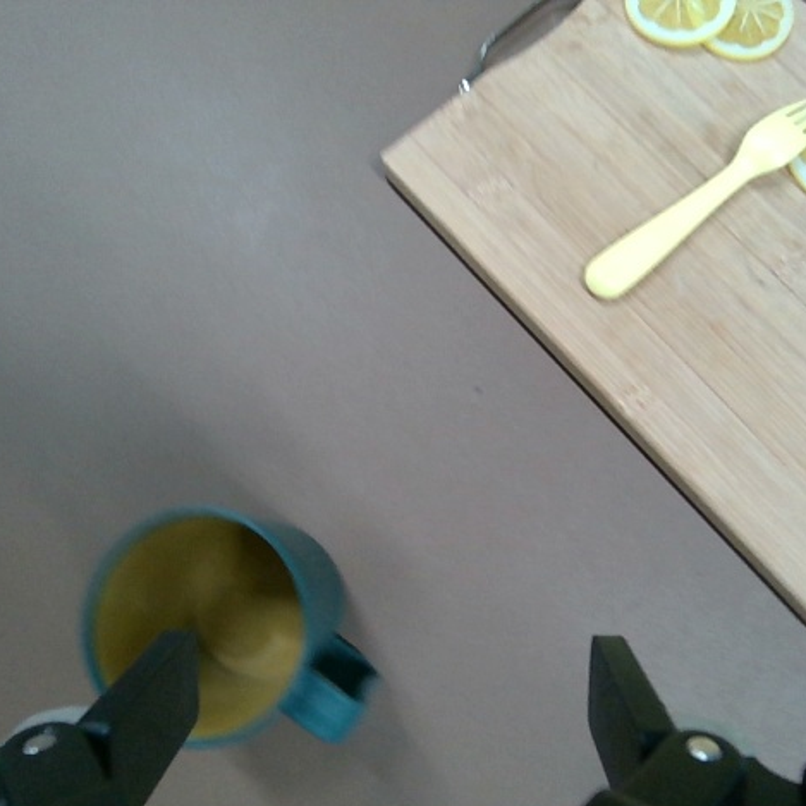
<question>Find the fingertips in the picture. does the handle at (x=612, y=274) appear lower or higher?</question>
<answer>Higher.</answer>
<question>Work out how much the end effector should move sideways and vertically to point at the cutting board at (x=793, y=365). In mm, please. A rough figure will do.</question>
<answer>Right 188 millimetres, up 75 millimetres.</answer>
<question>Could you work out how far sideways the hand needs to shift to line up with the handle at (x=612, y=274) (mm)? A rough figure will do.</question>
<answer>Right 98 millimetres.</answer>
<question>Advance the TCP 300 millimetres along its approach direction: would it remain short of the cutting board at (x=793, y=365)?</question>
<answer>No.</answer>
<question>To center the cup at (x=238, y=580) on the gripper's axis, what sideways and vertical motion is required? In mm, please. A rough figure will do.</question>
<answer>Left 88 millimetres, down 31 millimetres.</answer>
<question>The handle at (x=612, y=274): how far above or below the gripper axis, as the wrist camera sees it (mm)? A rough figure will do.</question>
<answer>Up 120 millimetres.</answer>
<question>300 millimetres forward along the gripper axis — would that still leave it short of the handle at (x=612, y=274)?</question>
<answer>No.</answer>
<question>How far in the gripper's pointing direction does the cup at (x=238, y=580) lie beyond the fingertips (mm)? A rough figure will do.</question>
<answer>163 millimetres.</answer>
